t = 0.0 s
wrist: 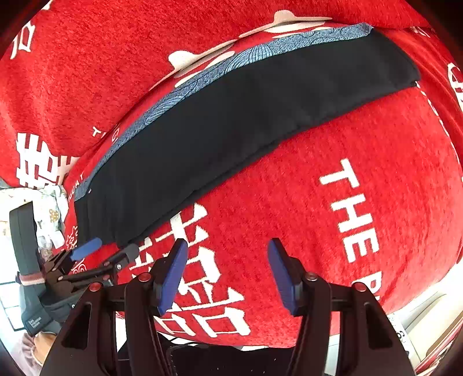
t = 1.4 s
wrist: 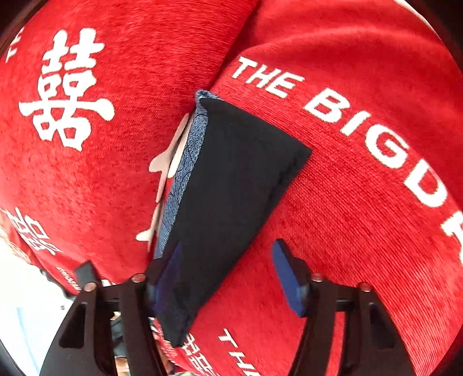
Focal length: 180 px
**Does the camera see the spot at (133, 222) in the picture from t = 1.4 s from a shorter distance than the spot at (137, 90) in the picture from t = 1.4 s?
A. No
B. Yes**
A. No

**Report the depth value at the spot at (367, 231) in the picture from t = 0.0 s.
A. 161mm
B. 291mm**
A. 161mm

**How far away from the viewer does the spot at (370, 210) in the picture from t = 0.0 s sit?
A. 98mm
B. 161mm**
B. 161mm

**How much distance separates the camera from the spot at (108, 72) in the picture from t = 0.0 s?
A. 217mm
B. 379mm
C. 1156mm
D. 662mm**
A. 217mm

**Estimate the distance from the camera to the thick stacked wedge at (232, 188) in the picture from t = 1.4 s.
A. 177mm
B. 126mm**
A. 177mm

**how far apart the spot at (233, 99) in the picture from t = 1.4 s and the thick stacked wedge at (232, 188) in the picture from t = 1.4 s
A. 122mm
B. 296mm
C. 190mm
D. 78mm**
A. 122mm

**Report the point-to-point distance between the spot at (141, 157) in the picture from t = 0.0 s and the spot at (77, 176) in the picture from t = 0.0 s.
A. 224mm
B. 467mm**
B. 467mm

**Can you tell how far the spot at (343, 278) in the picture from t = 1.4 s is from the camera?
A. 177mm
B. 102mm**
B. 102mm

